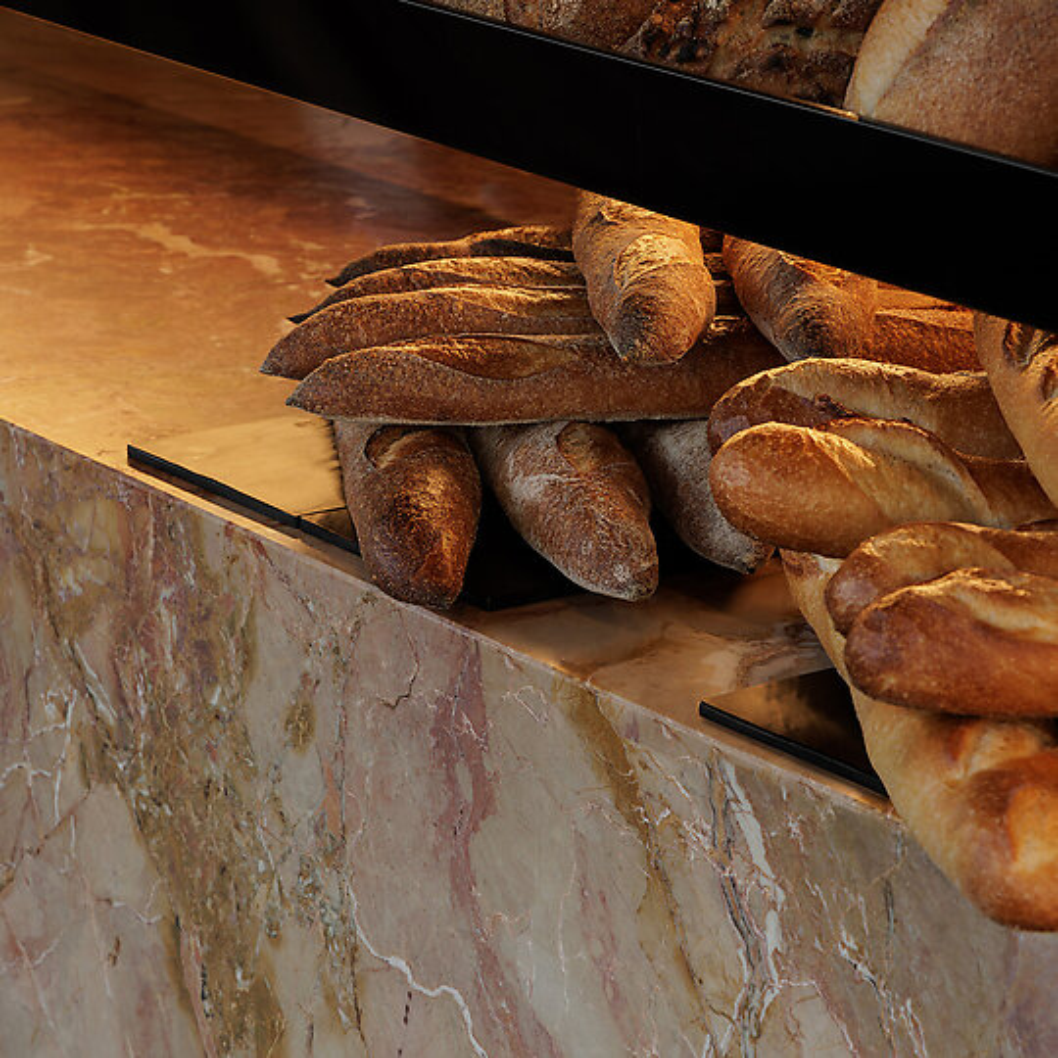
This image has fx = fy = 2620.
Question: As seen in the photo, which lies farther from the camera: the crusty baguette @ <528, 381> or pixel <93, 794>?
Answer: Pixel <93, 794>

Question: What's the z-distance of pixel <872, 187> from the camera?
Answer: Approximately 1.28 metres

Question: Find out if pixel <959, 430> is farther than 1 metre from the camera
Answer: Yes

